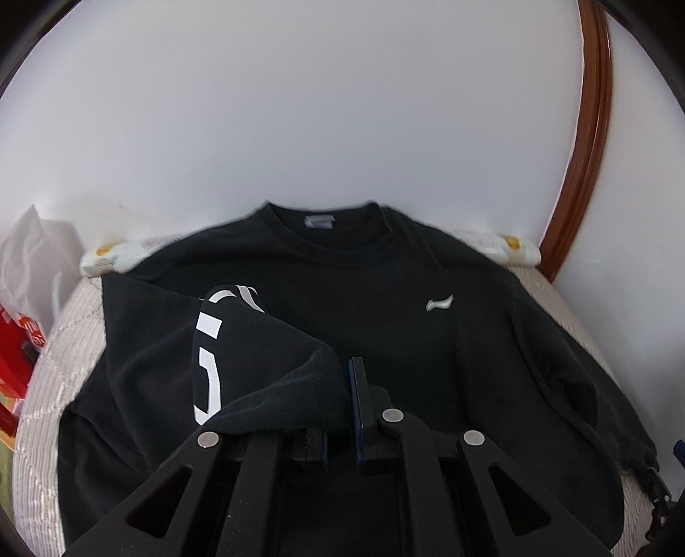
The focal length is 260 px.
[INFO] farther one between the black sweatshirt seen at [364, 291] and the surface at [292, 420]: the black sweatshirt seen at [364, 291]
[INFO] estimated depth of the surface at [220, 176]: 31.4 cm
[INFO] est. distance the black sweatshirt seen at [364, 291] to the surface at [292, 420]: 24.8 cm
[INFO] line length the surface at [500, 389] to the surface at [220, 176]: 42.8 cm
[INFO] the surface at [382, 103] z-depth: 28.8 cm
[INFO] estimated 3D distance, the surface at [382, 103] to the surface at [422, 411]: 37.4 cm
